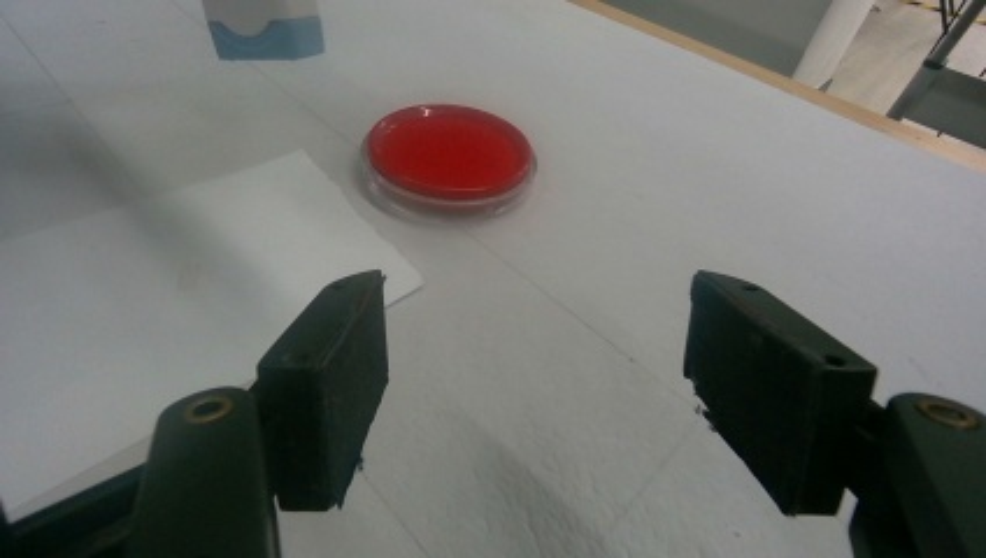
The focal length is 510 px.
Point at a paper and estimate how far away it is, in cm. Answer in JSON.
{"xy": [149, 305], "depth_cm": 16.6}
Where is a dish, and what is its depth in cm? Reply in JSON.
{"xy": [449, 156], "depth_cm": 22.7}
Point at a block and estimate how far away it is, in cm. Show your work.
Location: (263, 31)
Edge pixels: (210, 30), (322, 30)
Size in the image = 322 - 210 = 112 px
Real size ~ 2.6 cm
Depth = focal length * real size / size in the image = 510 * 2.6 / 112 = 11.8 cm
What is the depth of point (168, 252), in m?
0.183
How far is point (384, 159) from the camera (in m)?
0.219
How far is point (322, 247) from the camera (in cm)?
19.5
